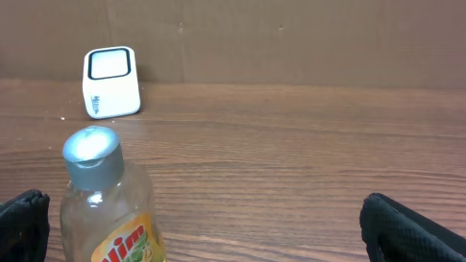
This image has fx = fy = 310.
Starting from the centre of the picture, which direction leads toward the white barcode scanner, left or right?
=> left
Does the white barcode scanner fall inside the right half of the frame?
=> no
With pixel rows counted downward from the top edge, which has the smaller row number, the bottle at x=111, y=237 or the white barcode scanner?
=> the white barcode scanner
Starting a slow downward pan at the top of the picture, which would a viewer see before the other: the bottle at x=111, y=237 or the white barcode scanner?
=> the white barcode scanner
